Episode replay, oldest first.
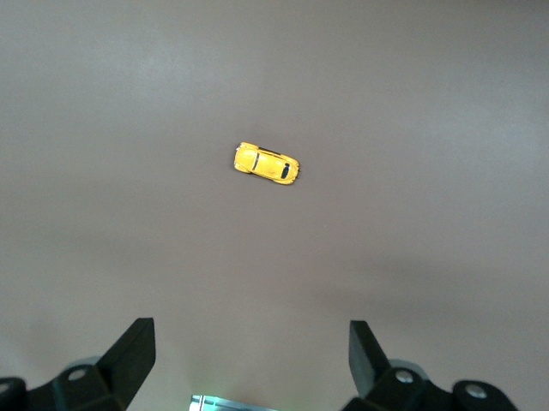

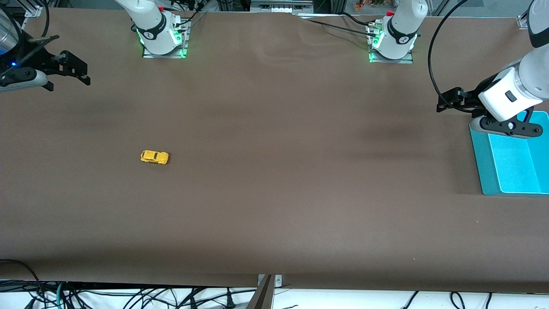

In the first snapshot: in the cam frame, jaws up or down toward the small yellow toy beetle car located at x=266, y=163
up

